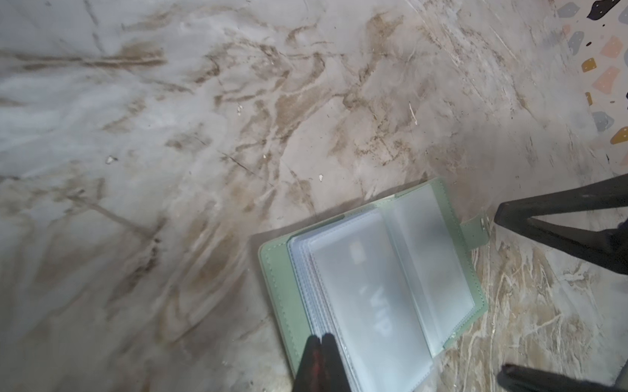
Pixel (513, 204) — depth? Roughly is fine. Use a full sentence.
Seen from the camera, pixel (513, 204) lies at a depth of 14 cm.

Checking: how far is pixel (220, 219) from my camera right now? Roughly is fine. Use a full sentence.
The distance from the camera to pixel (220, 219) is 13 cm.

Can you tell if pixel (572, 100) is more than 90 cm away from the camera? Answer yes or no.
no

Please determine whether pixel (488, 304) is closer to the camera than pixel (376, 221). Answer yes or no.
no

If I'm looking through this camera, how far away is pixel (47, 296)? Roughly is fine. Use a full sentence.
As far as I can tell, pixel (47, 296) is 9 cm from the camera.

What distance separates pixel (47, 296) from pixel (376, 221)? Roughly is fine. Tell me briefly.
Straight-line distance, pixel (47, 296) to pixel (376, 221): 15 cm.

